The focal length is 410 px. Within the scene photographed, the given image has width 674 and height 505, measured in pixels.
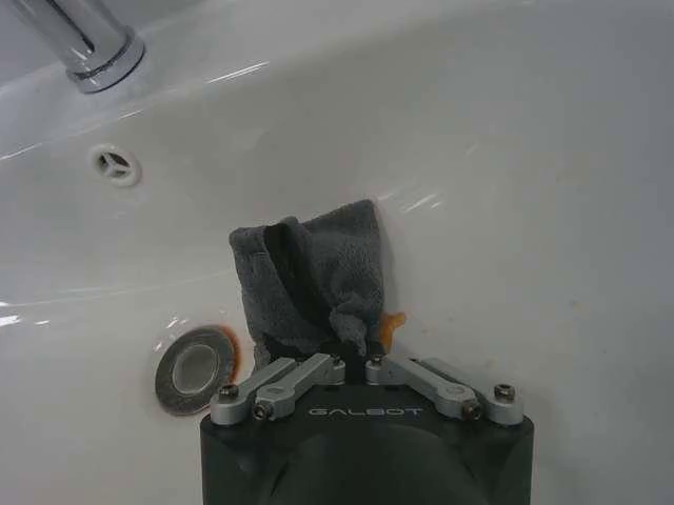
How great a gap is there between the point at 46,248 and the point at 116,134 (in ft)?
0.372

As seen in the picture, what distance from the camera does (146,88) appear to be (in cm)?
23.3

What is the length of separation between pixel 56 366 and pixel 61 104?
0.184 metres

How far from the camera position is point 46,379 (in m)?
0.296

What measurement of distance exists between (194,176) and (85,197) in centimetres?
7.9

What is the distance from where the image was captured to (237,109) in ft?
0.732

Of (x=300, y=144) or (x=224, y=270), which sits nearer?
(x=300, y=144)

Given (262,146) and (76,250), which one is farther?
(76,250)

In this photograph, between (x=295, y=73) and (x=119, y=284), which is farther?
(x=119, y=284)

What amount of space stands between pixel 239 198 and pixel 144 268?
0.095 m

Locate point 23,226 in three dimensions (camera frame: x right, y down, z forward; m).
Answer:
(-0.212, -0.020, 0.281)

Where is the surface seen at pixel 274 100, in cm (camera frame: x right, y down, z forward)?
(-3.0, -8.2, 21.8)

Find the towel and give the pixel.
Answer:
[311,279]

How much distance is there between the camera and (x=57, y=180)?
0.261 m

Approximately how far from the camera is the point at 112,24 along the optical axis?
0.771 feet

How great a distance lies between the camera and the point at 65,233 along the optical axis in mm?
284

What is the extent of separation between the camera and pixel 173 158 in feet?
0.801

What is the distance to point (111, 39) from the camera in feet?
0.780
